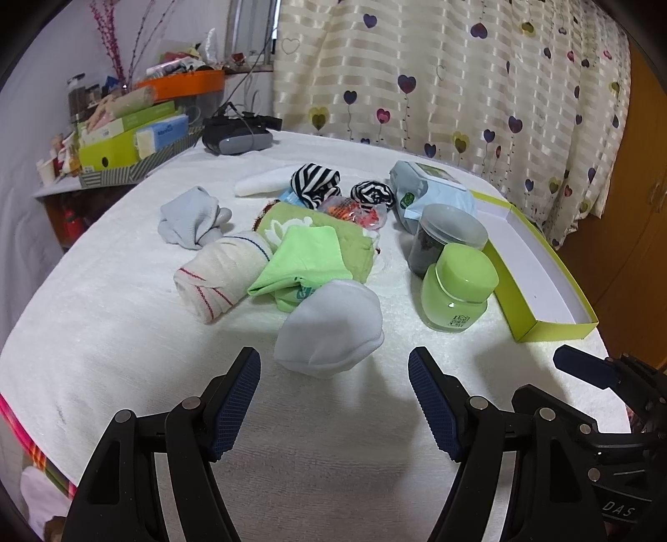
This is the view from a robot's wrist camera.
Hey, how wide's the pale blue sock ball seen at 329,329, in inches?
1.8 in.
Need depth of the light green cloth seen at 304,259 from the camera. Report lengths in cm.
19.4 cm.
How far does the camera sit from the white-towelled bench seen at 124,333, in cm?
15.3 cm.
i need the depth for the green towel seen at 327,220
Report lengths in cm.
22.4 cm.
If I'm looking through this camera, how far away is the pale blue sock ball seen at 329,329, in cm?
13.1 cm.
